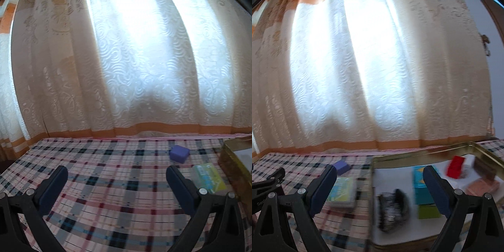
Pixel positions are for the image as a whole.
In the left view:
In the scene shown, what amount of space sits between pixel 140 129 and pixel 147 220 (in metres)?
0.28

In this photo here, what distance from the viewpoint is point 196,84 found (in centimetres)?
26.9

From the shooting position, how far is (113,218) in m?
0.14

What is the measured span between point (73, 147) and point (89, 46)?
0.31 m

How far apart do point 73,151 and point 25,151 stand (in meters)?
0.43

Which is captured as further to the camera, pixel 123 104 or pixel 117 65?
pixel 123 104

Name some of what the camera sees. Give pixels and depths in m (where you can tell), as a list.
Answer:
- plaid cloth (110,194): 0.181 m
- purple block (179,154): 0.238 m
- green-yellow card (208,177): 0.152 m
- lace curtain (139,77)

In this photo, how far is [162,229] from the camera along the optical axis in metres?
0.11

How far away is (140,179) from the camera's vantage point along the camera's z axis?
0.21 m

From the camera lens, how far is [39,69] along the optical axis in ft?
1.04

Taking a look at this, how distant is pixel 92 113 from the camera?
36.4 centimetres

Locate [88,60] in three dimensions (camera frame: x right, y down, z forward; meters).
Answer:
(-0.099, -0.183, 0.280)

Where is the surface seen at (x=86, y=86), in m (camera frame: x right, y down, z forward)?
(-0.113, -0.117, 0.319)

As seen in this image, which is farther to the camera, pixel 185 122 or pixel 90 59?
pixel 185 122

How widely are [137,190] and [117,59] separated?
0.999 ft

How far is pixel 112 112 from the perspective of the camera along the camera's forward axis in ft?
1.14

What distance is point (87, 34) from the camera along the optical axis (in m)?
0.24
